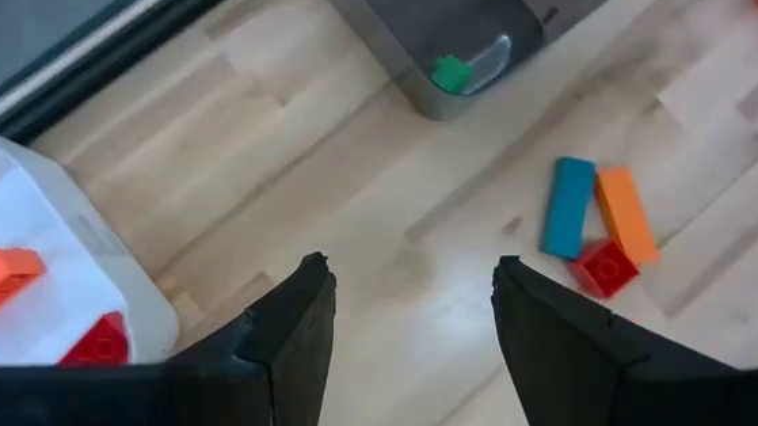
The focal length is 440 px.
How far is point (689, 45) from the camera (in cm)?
34.9
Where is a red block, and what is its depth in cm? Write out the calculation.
Pixel: (605, 270)
Edge pixels: (585, 247), (618, 289)
Span in the image = √((618 − 585)² + (289 − 247)²) = 53 px
Actual span ≈ 3.5 cm
Depth = focal length × actual span / span in the image = 440 × 3.5 / 53 = 29.1 cm
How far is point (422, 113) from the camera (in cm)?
33.6
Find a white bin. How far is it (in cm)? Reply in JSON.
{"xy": [14, 205], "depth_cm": 31.8}
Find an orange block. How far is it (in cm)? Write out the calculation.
Pixel: (625, 221)
Edge pixels: (607, 168), (640, 262)
Span in the image = √((640 − 607)² + (262 − 168)²) = 100 px
Actual span ≈ 7.1 cm
Depth = focal length × actual span / span in the image = 440 × 7.1 / 100 = 31.2 cm
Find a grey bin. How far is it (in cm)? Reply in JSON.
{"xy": [454, 11], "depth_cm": 34.7}
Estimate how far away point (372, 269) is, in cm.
32.2
